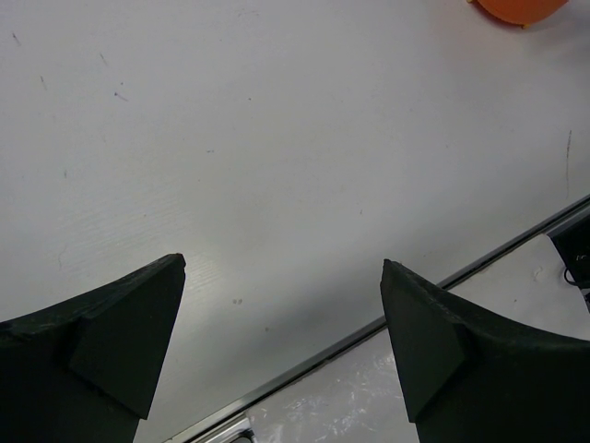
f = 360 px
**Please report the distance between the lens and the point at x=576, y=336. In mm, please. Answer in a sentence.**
The depth is 419 mm.

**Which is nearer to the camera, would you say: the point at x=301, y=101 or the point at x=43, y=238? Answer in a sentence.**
The point at x=43, y=238 is closer to the camera.

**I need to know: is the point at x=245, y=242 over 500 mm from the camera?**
No.

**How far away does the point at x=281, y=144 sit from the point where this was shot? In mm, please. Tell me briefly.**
Maybe 401 mm.

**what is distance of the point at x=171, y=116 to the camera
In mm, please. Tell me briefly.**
Somewhere near 384 mm.

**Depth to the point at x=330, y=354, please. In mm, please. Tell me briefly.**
Depth: 367 mm.

